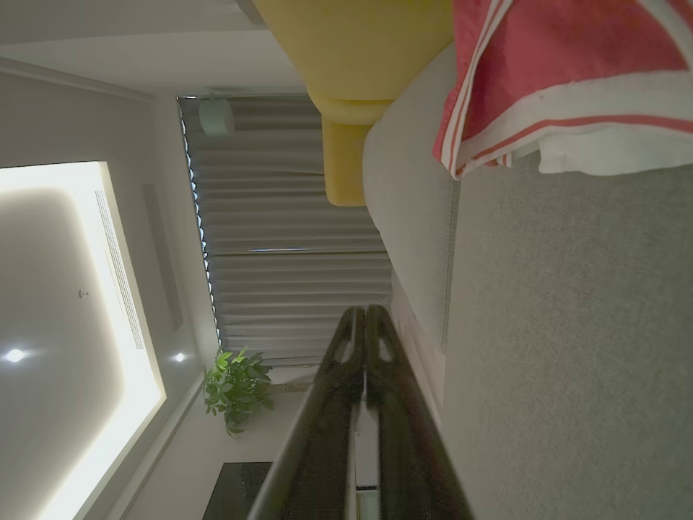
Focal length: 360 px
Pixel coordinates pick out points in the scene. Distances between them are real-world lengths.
The Euclidean distance from pixel x=657, y=490 to pixel x=49, y=102 measures 10.3 feet.
The scene depth at pixel x=158, y=185 is 11.7 feet.
Between pixel x=108, y=180 and pixel x=49, y=102, the one closer to the camera is pixel x=49, y=102.
The distance between the lens and pixel x=79, y=110 is 8.5 feet.
As for pixel x=657, y=490 and pixel x=109, y=421, the farther away is pixel x=109, y=421.
The distance from the camera to pixel x=321, y=308 comes out to 13.4 feet.
